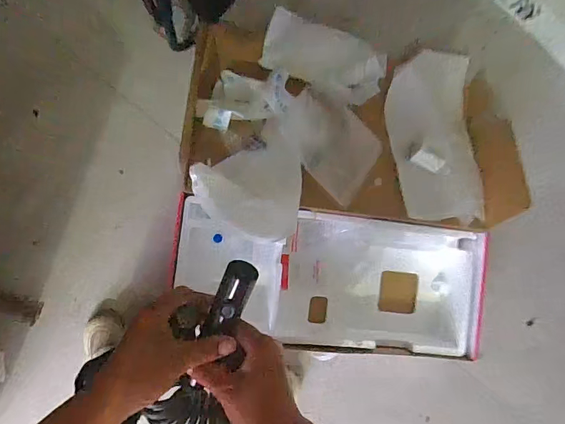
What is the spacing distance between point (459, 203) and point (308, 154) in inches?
13.64

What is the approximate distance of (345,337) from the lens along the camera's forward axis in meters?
0.985

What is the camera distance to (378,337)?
992mm

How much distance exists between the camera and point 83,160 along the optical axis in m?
0.909

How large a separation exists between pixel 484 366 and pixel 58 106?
1.321 m

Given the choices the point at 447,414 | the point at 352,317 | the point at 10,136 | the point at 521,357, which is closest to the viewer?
the point at 10,136

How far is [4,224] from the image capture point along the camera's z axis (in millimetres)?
841

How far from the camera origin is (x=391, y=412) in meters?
1.306

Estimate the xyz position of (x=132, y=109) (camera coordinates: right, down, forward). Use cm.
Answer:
(-35.1, -23.9, 92.7)

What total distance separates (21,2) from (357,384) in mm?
1314

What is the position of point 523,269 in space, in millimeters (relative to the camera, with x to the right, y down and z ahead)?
(650, 153, 1132)

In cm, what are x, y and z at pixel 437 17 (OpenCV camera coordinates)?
(37.3, -47.0, 98.1)

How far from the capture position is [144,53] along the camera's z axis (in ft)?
2.964

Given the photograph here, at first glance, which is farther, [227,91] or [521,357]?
[521,357]

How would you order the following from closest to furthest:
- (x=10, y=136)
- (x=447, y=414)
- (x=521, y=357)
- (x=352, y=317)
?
(x=10, y=136), (x=352, y=317), (x=521, y=357), (x=447, y=414)

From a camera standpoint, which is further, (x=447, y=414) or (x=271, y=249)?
(x=447, y=414)

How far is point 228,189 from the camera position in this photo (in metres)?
0.840

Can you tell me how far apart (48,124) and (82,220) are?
0.733 feet

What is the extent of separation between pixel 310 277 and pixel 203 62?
0.555 m

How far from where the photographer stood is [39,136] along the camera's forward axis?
0.858 metres

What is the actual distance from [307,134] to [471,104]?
41.8cm

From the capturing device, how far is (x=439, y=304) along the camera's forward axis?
3.287 ft

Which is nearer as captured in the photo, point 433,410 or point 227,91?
point 227,91
